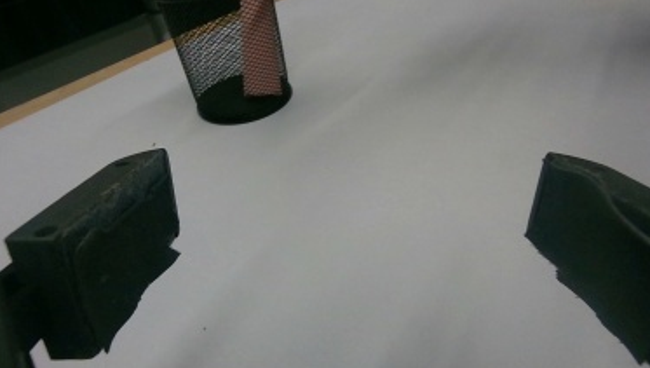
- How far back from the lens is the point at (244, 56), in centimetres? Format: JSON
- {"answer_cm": 27.8}
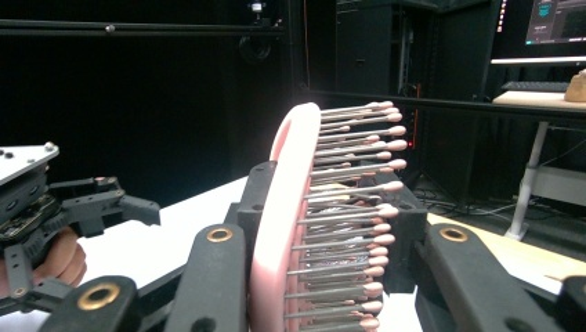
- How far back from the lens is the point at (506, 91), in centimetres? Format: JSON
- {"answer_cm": 121.5}
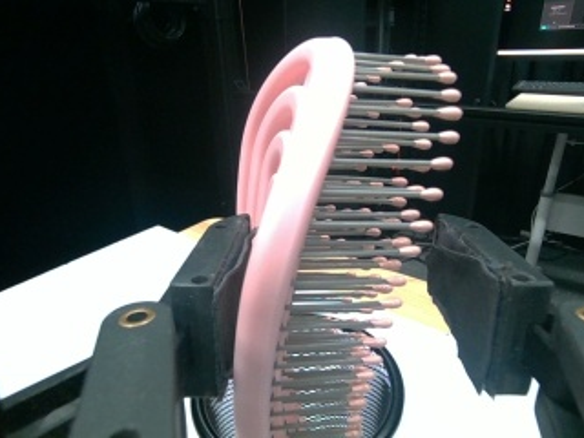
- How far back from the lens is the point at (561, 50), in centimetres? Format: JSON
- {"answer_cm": 121.0}
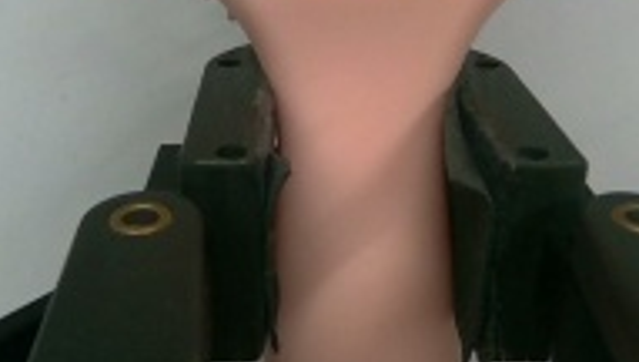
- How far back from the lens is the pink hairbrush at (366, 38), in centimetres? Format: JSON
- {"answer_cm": 9.4}
